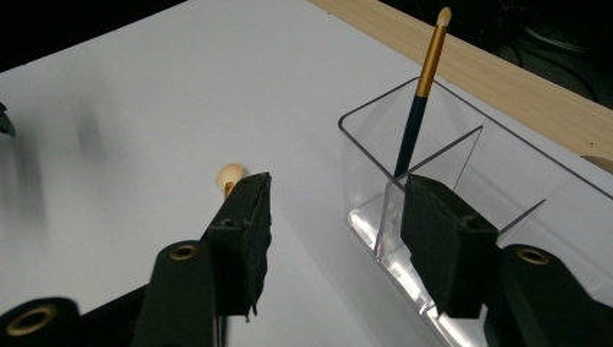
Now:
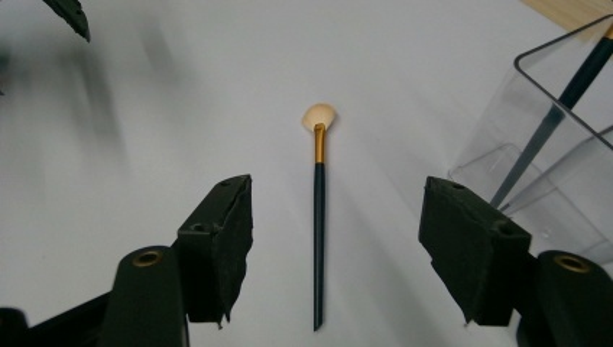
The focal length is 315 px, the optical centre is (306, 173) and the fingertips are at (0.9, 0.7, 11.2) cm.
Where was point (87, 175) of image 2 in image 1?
[5, 256]
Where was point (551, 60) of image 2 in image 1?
[384, 119]
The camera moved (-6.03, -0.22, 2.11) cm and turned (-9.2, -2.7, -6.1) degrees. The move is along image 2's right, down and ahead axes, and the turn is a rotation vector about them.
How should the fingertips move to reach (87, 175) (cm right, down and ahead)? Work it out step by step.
Match in image 1: (5, 256)
Lens distortion: small
Corrected for the turn = (5, 256) rotated by (9.2, 2.7, 6.1) degrees = (34, 172)
Parallax in x = 34 − 87 = -53 px
Pixels from centre = 34 − 306 = -272 px
Depth = (focal length × move right − pixels from centre × move ahead) / parallax = (315 × (-6.03) − (-272) × 2.11) / (-53) = (-1899.45 − (-573.92)) / (-53) = -1325.53 / (-53) = 25.0 cm
Right of the camera ≈ -17.5 cm
Down from the camera ≈ 0.2 cm
Offset = (right, down, depth) − fingertips = (-17.5, 0.2, 25.0) − (0.9, 0.7, 11.2) = (-18.4, -0.5, 13.8) cm
Between the fingers? no
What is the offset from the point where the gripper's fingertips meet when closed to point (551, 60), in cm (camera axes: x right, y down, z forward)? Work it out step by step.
Match in image 1: (384, 119)
Lens distortion: small
Corrected for the turn = (384, 119) rotated by (9.2, 2.7, 6.1) degrees = (412, 74)
Parallax in x = 412 − 551 = -139 px
Pixels from centre = 412 − 306 = 106 px
Depth = (focal length × move right − pixels from centre × move ahead) / parallax = (315 × (-6.03) − 106 × 2.11) / (-139) = (-1899.45 − 223.66) / (-139) = -2123.11 / (-139) = 15.3 cm
Right of the camera = (x − centre x) × depth / focal length = (551 − 306) × 15.3 / 315 = 11.9 cm
Down from the camera = (y − centre y) × depth / focal length = (60 − 173) × 15.3 / 315 = -5.5 cm
Offset = (right, down, depth) − fingertips = (11.9, -5.5, 15.3) − (0.9, 0.7, 11.2) = (11.0, -6.2, 4.1) cm
Between the fingers? no
